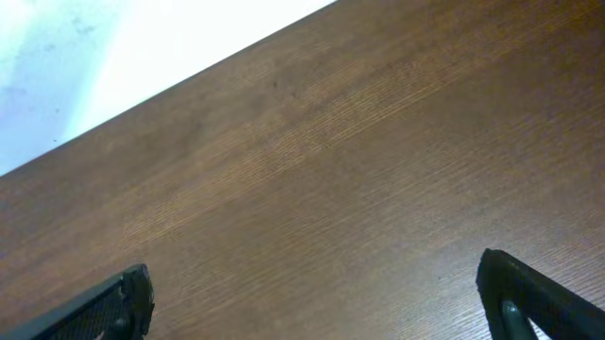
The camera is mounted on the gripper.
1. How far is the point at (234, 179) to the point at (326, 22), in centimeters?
Approximately 20.7 cm.
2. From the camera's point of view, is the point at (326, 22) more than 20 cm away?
Yes.
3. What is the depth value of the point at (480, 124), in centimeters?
31.6 cm from the camera.
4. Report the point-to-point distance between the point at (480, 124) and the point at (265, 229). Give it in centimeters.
Approximately 24.8 cm.
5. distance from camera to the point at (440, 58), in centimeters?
It's 33.1 cm away.
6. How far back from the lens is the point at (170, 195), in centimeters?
Somewhere near 33.3 cm.
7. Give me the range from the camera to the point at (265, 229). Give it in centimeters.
Maybe 31.8 cm.
